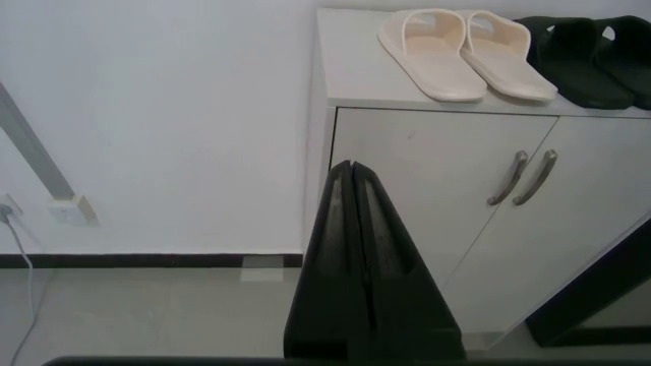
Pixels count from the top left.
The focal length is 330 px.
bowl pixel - bowl not found
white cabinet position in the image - (x=346, y=61)
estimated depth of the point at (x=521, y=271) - 0.513 metres
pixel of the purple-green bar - not in view
